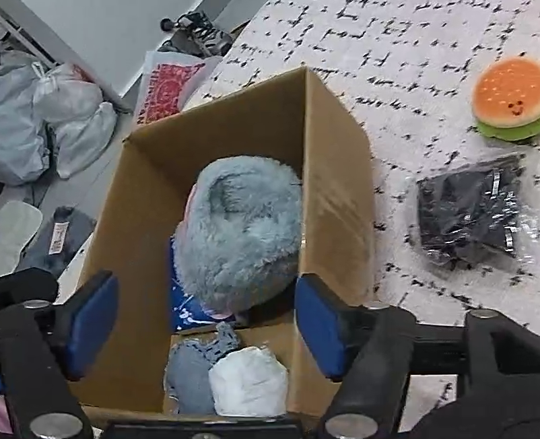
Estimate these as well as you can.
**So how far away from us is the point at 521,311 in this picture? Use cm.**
22.7 cm

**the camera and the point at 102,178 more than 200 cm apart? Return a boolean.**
false

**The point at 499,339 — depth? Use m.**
0.085 m

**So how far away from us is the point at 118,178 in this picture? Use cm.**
32.2 cm

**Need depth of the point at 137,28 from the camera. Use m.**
1.307 m

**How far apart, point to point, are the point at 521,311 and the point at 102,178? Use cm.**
122.0 cm

